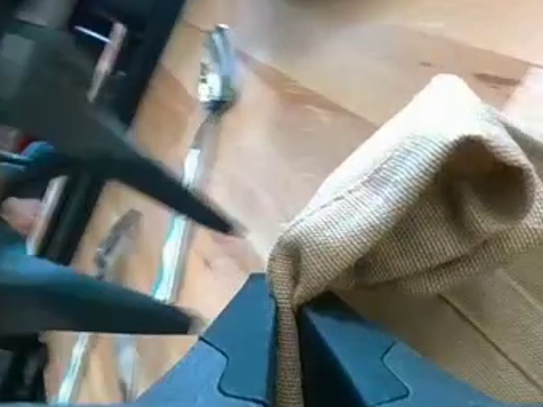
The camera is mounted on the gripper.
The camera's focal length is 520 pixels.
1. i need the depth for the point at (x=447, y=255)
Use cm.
11.2 centimeters.
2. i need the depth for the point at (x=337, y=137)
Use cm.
24.8 centimeters.
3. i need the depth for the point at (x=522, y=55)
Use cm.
18.5 centimeters.
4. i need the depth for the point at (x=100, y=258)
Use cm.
44.9 centimeters.
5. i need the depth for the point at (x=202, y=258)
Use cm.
31.6 centimeters.
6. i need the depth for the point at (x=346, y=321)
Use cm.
8.2 centimeters.
